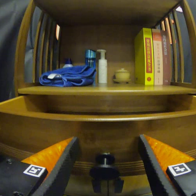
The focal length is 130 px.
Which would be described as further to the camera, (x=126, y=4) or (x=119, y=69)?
(x=119, y=69)

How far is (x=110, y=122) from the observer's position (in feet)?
0.488

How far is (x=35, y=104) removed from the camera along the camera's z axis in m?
0.397

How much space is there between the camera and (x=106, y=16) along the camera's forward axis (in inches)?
20.65

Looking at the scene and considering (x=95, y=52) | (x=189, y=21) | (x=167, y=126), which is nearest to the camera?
(x=167, y=126)

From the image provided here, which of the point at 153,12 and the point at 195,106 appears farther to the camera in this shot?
the point at 153,12

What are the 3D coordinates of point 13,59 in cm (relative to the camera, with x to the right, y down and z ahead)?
(-78.1, -37.0, 92.8)

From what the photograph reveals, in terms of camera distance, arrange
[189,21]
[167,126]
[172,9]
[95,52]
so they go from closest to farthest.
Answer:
[167,126], [189,21], [172,9], [95,52]

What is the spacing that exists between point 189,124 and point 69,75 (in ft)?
1.306

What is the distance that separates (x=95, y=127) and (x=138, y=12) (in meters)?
0.617

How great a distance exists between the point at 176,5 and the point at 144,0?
0.486 feet

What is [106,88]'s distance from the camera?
1.301 ft

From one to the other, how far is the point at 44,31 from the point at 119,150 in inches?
23.73

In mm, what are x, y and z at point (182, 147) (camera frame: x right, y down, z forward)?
(127, 91, 153)

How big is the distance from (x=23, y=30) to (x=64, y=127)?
417 mm

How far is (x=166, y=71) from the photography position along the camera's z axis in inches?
18.99

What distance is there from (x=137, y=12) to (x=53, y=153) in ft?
2.188

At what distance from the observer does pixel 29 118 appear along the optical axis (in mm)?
157

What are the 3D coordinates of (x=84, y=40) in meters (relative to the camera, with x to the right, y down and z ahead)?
(-0.084, -0.373, 0.663)

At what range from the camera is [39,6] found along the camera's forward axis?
374 millimetres

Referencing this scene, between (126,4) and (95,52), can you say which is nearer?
(126,4)

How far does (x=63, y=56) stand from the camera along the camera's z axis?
0.688 metres

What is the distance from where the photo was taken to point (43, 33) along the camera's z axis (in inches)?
18.90
